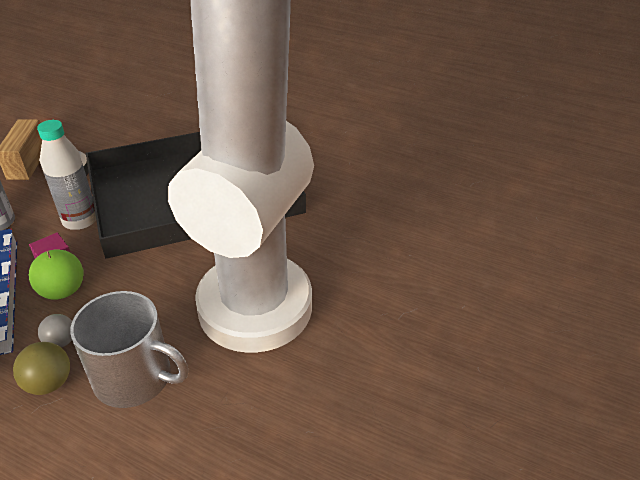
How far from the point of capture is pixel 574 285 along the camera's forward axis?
2.678 ft

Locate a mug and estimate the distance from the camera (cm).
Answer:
[130, 366], 63.5 cm

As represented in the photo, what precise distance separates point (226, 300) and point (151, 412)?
0.147m

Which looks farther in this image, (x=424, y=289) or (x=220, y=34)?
(x=424, y=289)

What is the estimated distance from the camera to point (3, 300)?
0.759 metres

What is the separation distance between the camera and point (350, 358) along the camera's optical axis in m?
0.727

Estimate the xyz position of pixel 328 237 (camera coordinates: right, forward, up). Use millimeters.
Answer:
(12, 883, 4)

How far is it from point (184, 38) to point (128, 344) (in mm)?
843

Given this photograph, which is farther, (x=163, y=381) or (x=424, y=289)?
(x=424, y=289)

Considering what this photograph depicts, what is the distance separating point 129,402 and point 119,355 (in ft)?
0.261

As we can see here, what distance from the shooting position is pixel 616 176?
3.264 feet

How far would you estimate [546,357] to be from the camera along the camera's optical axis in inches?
28.73

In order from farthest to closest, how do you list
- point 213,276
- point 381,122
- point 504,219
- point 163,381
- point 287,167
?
point 381,122, point 504,219, point 213,276, point 163,381, point 287,167

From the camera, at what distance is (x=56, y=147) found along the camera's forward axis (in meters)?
0.812

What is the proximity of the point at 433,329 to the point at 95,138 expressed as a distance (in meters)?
0.666

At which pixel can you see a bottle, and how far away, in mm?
(65, 177), 833 mm

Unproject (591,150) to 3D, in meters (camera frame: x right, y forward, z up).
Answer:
(0.454, 1.049, 0.150)

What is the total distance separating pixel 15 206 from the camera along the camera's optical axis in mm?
930

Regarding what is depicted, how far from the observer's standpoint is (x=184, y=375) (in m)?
0.656
